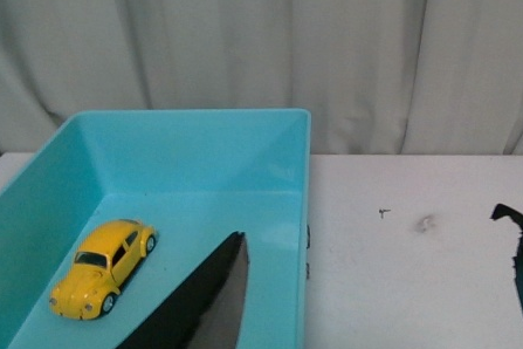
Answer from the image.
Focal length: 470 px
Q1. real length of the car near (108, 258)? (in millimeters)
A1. Approx. 93 millimeters

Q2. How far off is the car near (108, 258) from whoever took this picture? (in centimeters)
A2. Approx. 38.2 centimeters

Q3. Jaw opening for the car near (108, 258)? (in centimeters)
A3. Approx. 4.7 centimeters

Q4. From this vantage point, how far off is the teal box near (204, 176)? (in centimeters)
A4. Approx. 50.7 centimeters

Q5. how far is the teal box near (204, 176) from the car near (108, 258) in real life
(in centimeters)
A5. Approx. 14.5 centimeters

